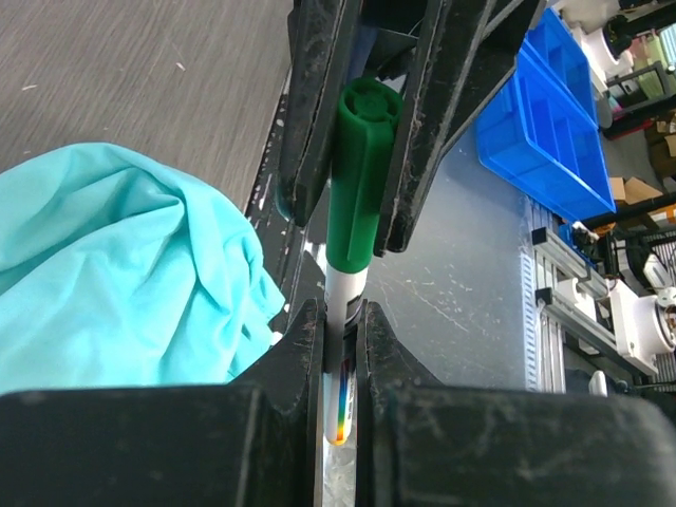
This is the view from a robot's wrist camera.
Question: How far is point 654,170 from where the picture was taken? No need to be exact. Reply in plain English.
Answer: The photo places point 654,170 at a depth of 192 in.

Question: In this photo, does point 612,227 lie less than 110 in from the point the shot was taken from? True or false?
Answer: False

Question: Estimate the true distance between point 612,227 and point 523,337. No need to be exact. Reply in plain English.
Answer: Measured in 3D, the distance from point 612,227 to point 523,337 is 142 in.

Question: Is point 202,474 further back in the scene than point 523,337? True or false?
Answer: False

Question: distance camera point 63,250
No need to be exact. Reply in plain English.
Answer: The camera is separated from point 63,250 by 10 in.

Question: What is the distance between point 654,170 and point 626,246, measured point to point? No need to be exact. Reply in plain English.
Answer: As the crow flies, point 654,170 to point 626,246 is 74 in.

Question: Which has the larger distance to the camera, point 481,199 or point 626,246? Reply in plain English.
Answer: Given point 481,199 and point 626,246, the farther one from the lens is point 626,246.

